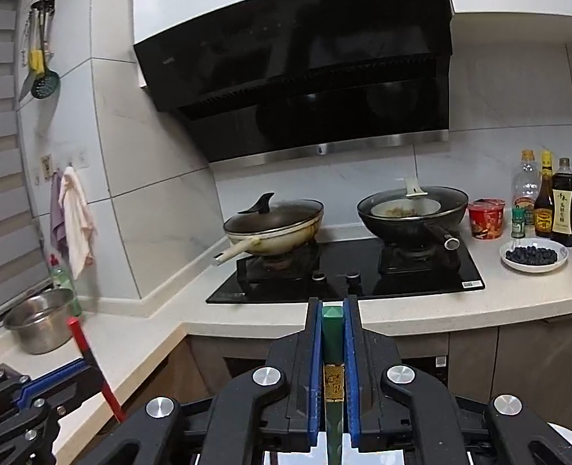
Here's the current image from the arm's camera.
Quick one: depth of the point at (374, 152)?
1: 116.9 cm
2: 179.3 cm
Answer: 1: 116.9 cm
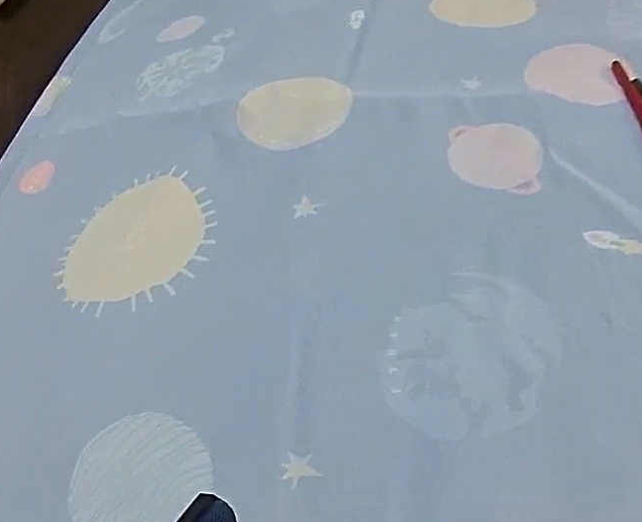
Quick one: depth of the point at (227, 337)?
1: 1.7 cm
2: 18.3 cm
3: 8.4 cm
4: 3.8 cm
Answer: 2: 18.3 cm
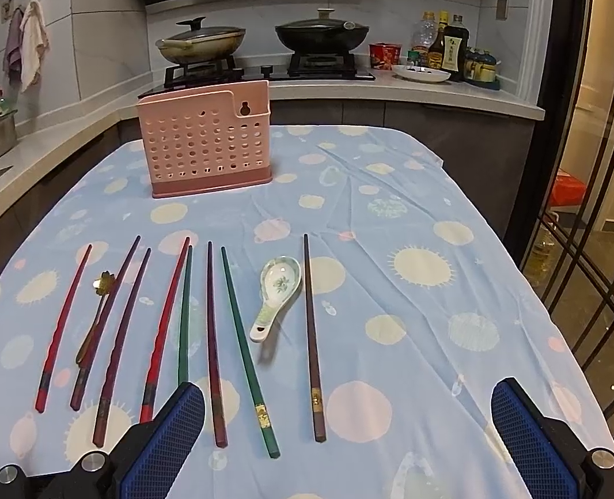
Quick one: depth of the point at (506, 320)?
1: 28.6 cm
2: 50.2 cm
3: 16.3 cm
4: 88.2 cm
Answer: 1: 28.6 cm
